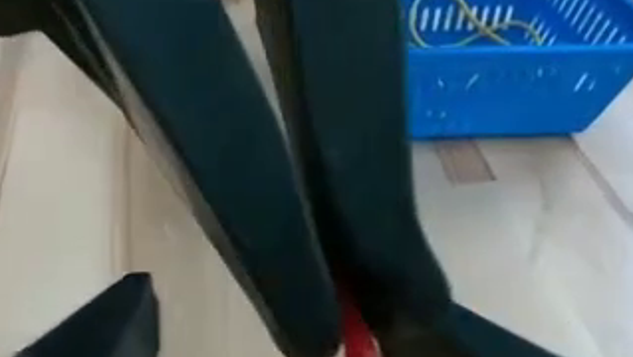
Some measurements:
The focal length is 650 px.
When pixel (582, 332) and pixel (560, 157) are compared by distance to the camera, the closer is pixel (582, 332).
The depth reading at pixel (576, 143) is 33.2 cm.
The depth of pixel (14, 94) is 31.2 cm.
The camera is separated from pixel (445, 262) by 26.4 cm.
